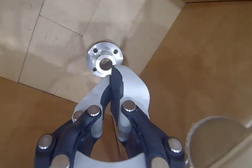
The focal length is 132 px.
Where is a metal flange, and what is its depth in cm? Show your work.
Pixel: (100, 56)
Edges: (91, 69), (117, 46)
Span in pixels = √((117 - 91)² + (69 - 46)²) = 35 px
Real span ≈ 5.2 cm
Depth = focal length · real span / span in pixels = 132 · 5.2 / 35 = 19.6 cm
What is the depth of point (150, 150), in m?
0.064
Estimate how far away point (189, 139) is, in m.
0.113
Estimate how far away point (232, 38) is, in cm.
10.7
